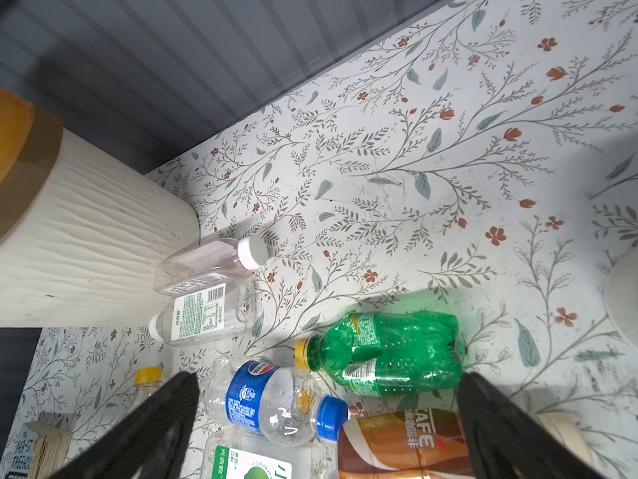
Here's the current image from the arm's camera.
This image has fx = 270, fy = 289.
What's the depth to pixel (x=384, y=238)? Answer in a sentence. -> The distance between the lens and pixel (x=384, y=238) is 30.3 cm.
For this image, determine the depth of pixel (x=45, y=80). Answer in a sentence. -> The estimated depth of pixel (x=45, y=80) from the camera is 45.1 cm.
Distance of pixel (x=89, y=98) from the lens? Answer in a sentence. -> Looking through the camera, pixel (x=89, y=98) is about 48.5 cm away.
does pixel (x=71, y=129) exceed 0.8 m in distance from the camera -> No
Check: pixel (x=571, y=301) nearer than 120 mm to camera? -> No
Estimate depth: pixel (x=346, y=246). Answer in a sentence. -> The estimated depth of pixel (x=346, y=246) from the camera is 32.4 cm.
